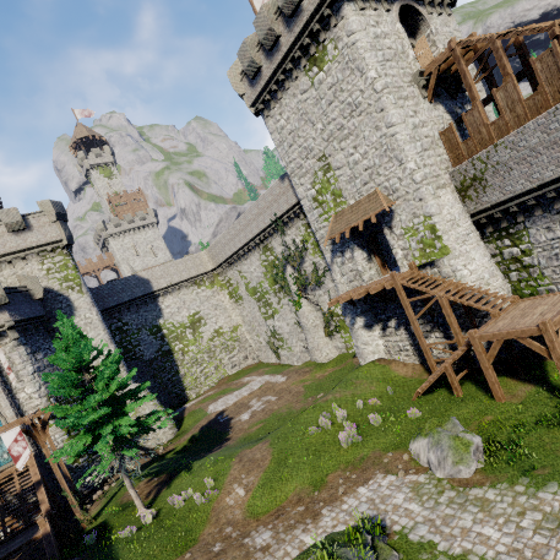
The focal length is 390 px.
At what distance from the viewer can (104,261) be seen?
81898 mm

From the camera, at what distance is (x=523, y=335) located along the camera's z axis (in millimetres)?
13768

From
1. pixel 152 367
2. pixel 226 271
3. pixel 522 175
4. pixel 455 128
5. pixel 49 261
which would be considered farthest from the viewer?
pixel 226 271

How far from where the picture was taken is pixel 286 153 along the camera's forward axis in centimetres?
2749

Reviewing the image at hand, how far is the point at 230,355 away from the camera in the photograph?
48.5 m

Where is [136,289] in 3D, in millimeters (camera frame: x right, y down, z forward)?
(-16002, 1245, 45758)

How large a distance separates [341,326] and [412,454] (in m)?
19.1

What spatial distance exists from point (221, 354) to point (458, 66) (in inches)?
1513

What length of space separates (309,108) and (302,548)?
2263 centimetres

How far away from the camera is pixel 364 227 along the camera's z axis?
24.9 metres

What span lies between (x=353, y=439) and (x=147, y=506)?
11.8 meters

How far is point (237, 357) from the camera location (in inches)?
1922

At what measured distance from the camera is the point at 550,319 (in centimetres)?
1340

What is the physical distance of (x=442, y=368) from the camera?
58.6ft

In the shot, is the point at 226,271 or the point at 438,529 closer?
the point at 438,529

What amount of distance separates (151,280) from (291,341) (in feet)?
58.6

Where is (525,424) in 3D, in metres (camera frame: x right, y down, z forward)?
(9.13, 5.39, 13.61)

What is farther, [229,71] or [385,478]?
[229,71]

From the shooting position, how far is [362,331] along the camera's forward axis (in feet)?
87.8

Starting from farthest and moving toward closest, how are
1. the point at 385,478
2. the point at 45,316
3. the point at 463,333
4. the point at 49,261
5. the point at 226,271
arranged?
the point at 226,271 > the point at 49,261 > the point at 45,316 > the point at 463,333 > the point at 385,478

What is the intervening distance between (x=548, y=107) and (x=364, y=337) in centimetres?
1650

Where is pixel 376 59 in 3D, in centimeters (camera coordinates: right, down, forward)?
(495, -1106, 2007)

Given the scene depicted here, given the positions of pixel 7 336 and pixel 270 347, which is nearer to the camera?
pixel 7 336
